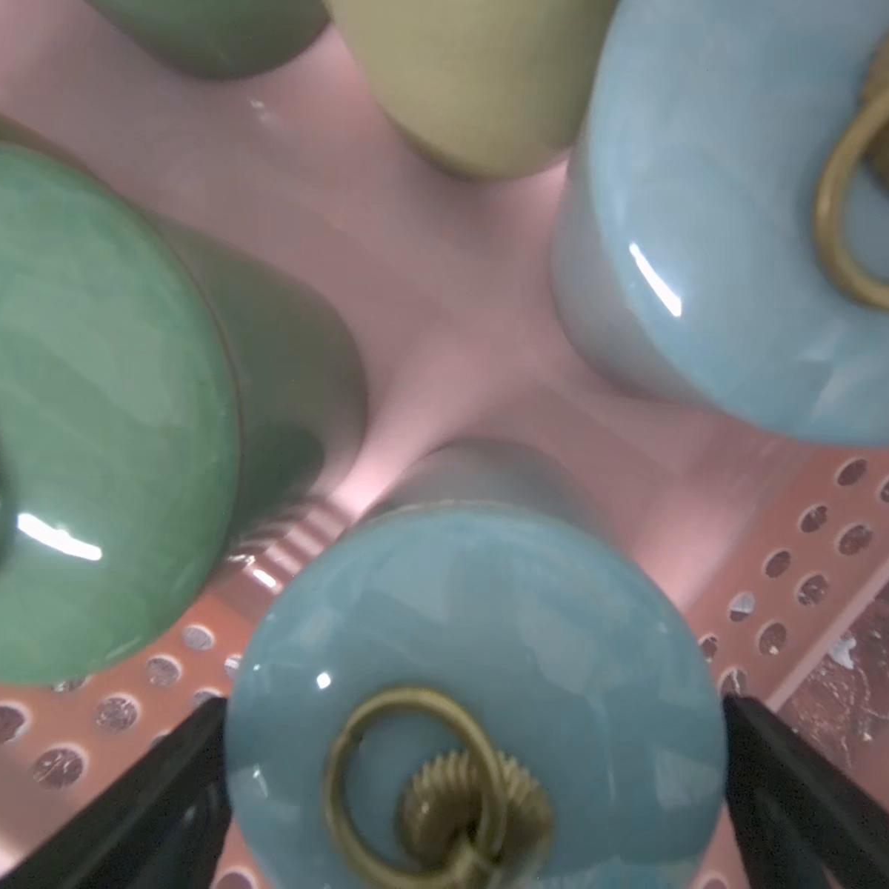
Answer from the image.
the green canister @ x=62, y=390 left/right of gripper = left
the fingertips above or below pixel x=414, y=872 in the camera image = above
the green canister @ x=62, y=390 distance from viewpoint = 6.9 cm
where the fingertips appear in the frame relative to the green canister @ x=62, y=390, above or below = below
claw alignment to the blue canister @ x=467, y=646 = 0.2 cm to the left and 3.2 cm up
